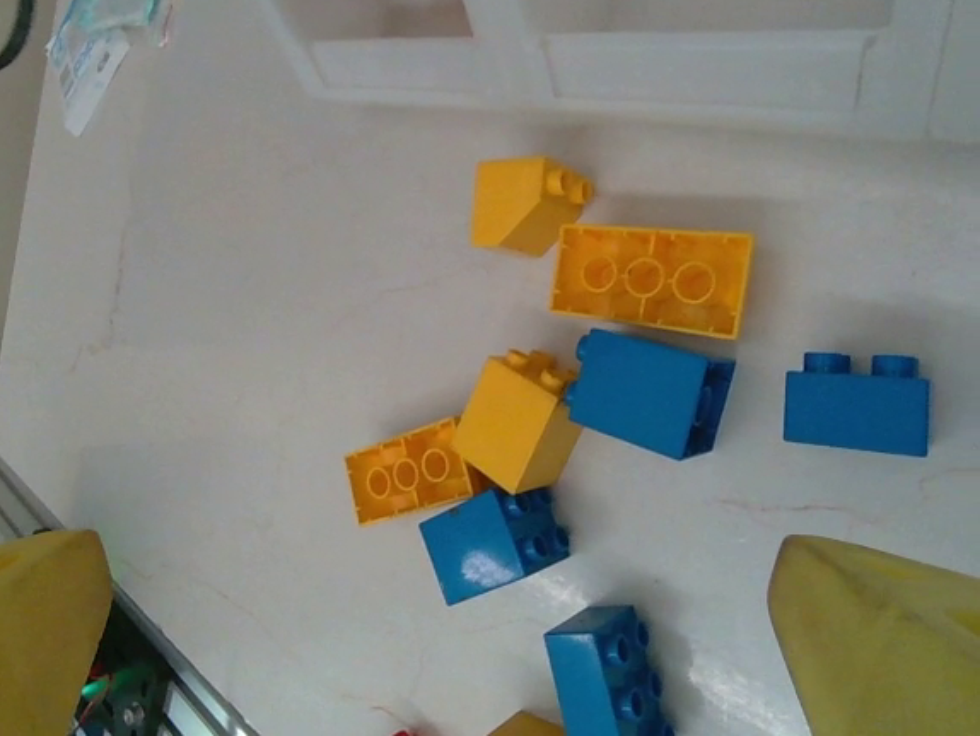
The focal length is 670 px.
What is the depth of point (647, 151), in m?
0.240
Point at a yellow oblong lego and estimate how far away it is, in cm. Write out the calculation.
Pixel: (663, 279)
Opposite edges: (558, 259), (745, 288)
Size in the image = sqrt((745 - 558)^2 + (288 - 259)^2) = 189 px
Physical size ≈ 6.3 cm
Depth = focal length * physical size / size in the image = 670 * 6.3 / 189 = 22.3 cm
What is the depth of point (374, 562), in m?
0.313
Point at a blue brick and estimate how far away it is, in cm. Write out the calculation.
Pixel: (499, 538)
Opposite edges: (432, 563), (554, 514)
Size in the image = sqrt((554 - 432)^2 + (563 - 514)^2) = 131 px
Physical size ≈ 4.9 cm
Depth = focal length * physical size / size in the image = 670 * 4.9 / 131 = 25.1 cm
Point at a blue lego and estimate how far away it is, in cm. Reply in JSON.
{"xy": [840, 410], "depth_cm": 17.1}
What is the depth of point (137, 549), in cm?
44.7
